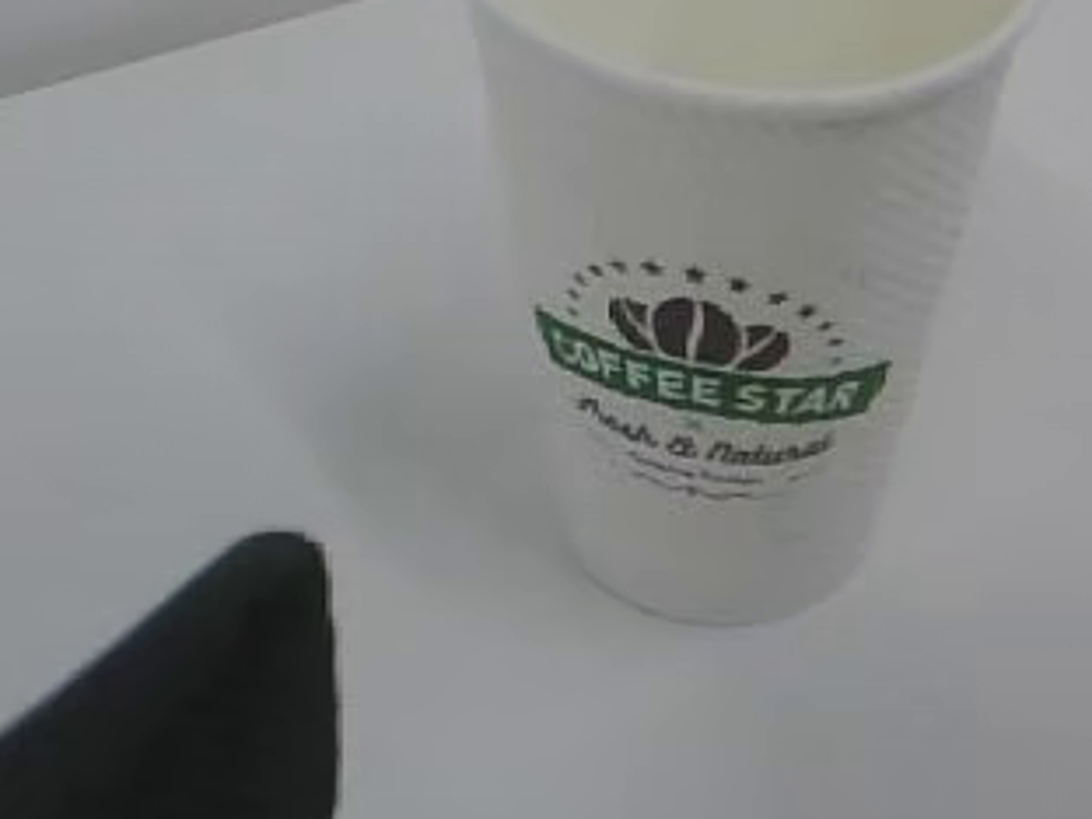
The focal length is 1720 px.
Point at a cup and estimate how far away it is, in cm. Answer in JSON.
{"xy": [743, 197], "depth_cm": 22.0}
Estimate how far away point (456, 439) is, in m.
0.327
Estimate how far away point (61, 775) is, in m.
0.083
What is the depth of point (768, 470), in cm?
26.3
